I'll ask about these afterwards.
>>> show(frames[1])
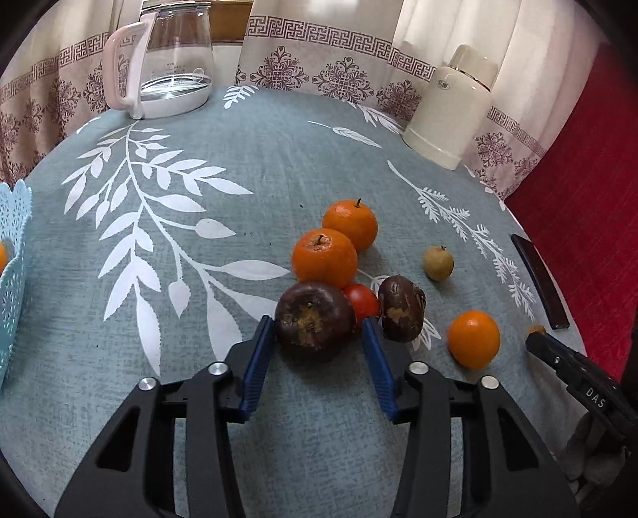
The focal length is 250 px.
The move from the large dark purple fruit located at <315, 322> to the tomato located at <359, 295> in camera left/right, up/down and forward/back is 24 millimeters to the right, 10 millimeters up and 19 millimeters forward.
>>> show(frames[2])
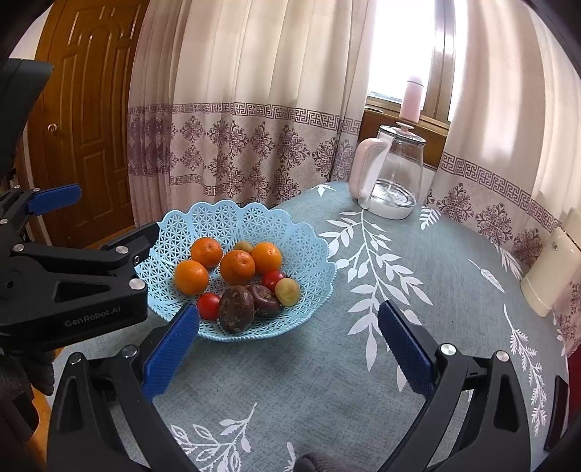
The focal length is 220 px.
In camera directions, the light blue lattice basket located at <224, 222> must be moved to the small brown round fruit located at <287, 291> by 90 millimeters to the right, 76 millimeters down and 91 millimeters back.
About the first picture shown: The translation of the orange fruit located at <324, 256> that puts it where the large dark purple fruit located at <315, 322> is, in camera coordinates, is 5 millimeters to the left, 31 millimeters down and 23 millimeters back.
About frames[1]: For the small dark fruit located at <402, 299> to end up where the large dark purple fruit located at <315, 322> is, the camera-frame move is 46 millimeters to the left, 8 millimeters down and 14 millimeters back.
